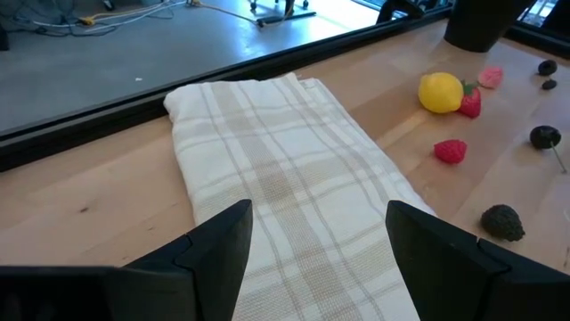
Comparing the point at x=147, y=185 and the point at x=285, y=14, the more distant object is the point at x=285, y=14.
From where the picture was taken, the point at x=198, y=301 is about 2.5 inches away.
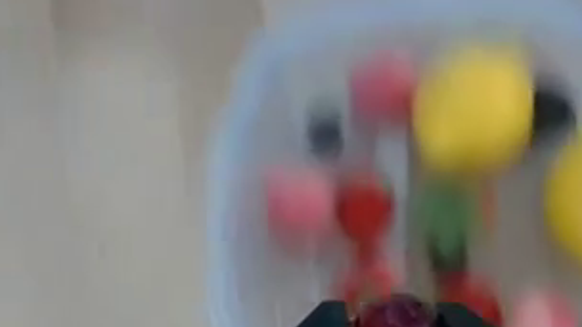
Comparing the point at x=565, y=100 and the point at x=408, y=312, the more distant object is the point at x=565, y=100.
From where the picture was taken, the point at x=81, y=88 is about 11.4 inches away.
